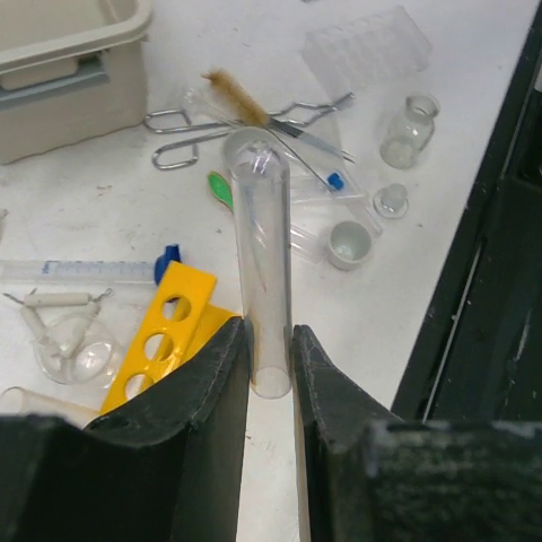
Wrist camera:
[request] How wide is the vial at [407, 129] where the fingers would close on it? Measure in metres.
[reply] Around 0.044 metres
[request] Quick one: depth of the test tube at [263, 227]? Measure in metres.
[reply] Around 0.105 metres
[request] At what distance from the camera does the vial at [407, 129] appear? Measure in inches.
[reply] Around 19.7 inches
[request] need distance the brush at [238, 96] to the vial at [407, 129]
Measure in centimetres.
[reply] Around 18.4 centimetres
